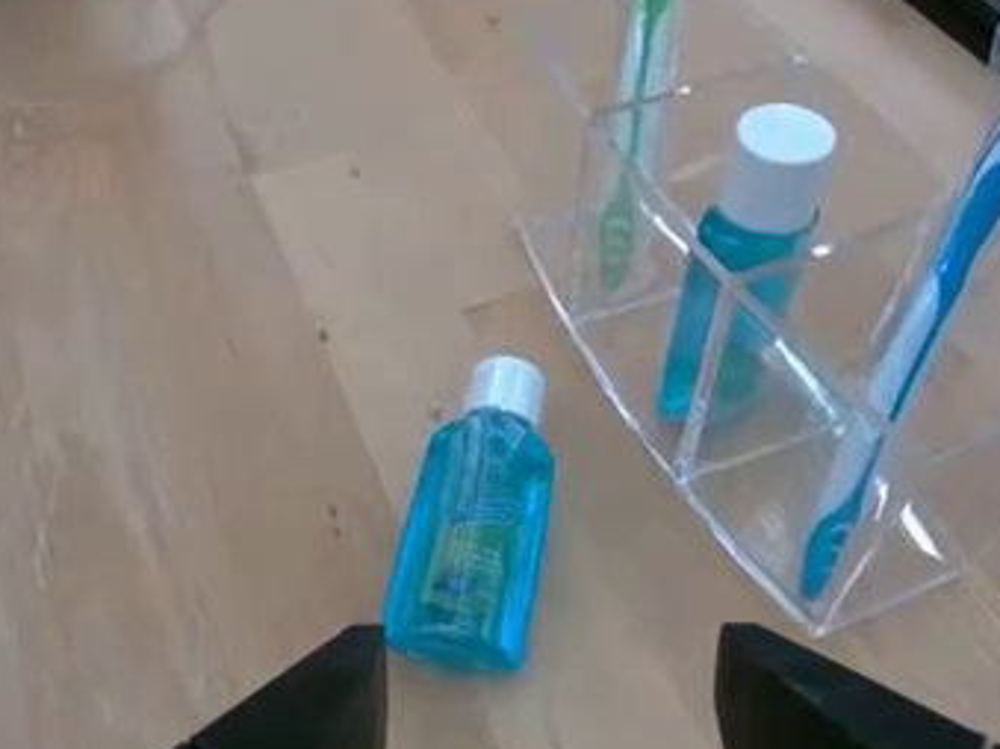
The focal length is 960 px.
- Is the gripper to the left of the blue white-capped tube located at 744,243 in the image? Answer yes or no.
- yes
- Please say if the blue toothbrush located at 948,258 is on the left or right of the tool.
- Right.
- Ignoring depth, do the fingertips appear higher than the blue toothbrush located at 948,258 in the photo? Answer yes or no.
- No.
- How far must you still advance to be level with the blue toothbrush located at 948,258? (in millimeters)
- About 124 millimeters, forward only.
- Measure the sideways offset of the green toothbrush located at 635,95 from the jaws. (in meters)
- That's 0.043 meters right.
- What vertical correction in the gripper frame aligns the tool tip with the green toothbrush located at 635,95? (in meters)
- Move the gripper 0.069 meters up.
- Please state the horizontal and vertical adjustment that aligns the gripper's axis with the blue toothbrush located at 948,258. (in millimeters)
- Shift 100 millimeters right and 31 millimeters up.
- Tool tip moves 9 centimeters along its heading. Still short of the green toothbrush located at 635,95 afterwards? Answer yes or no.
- yes
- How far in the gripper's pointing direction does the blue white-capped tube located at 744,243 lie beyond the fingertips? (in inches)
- Something like 5.5 inches.
